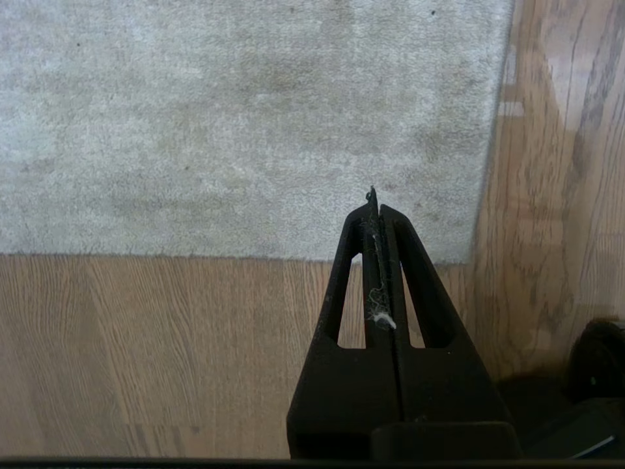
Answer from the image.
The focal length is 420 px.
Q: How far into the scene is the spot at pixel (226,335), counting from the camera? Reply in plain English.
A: Looking through the camera, the spot at pixel (226,335) is about 56.9 cm away.
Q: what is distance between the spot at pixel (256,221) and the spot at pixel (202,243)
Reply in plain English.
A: Going straight from the spot at pixel (256,221) to the spot at pixel (202,243) covers 7.4 cm.
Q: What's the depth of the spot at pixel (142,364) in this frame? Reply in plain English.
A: From the look of it, the spot at pixel (142,364) is 60.1 cm from the camera.
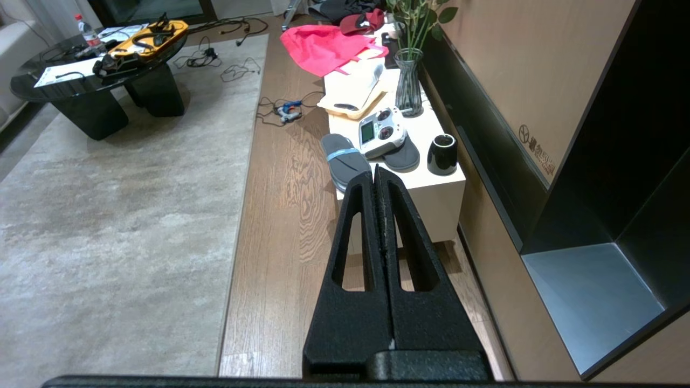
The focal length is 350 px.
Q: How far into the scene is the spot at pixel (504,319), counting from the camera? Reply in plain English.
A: Looking through the camera, the spot at pixel (504,319) is about 99.0 cm away.
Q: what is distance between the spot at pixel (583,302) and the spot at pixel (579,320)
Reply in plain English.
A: Going straight from the spot at pixel (583,302) to the spot at pixel (579,320) covers 4.8 cm.
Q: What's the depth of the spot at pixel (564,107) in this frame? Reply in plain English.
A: From the look of it, the spot at pixel (564,107) is 62.7 cm from the camera.
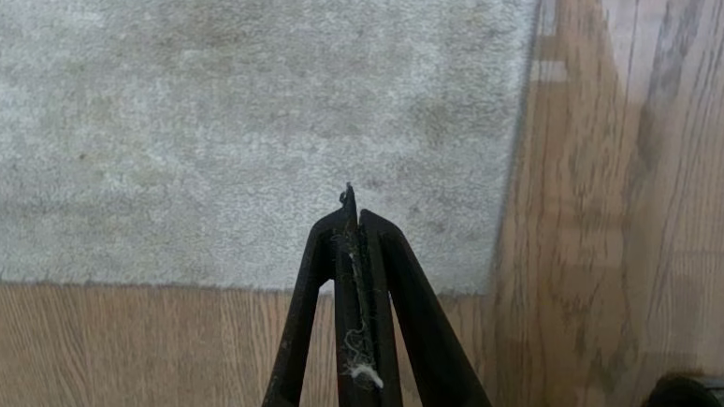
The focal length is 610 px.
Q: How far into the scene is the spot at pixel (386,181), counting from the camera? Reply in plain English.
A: Looking through the camera, the spot at pixel (386,181) is about 47.7 cm away.
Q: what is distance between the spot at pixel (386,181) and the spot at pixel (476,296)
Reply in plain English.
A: Going straight from the spot at pixel (386,181) to the spot at pixel (476,296) covers 13.5 cm.
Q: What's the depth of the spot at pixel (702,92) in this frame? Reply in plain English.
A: From the look of it, the spot at pixel (702,92) is 49.1 cm from the camera.
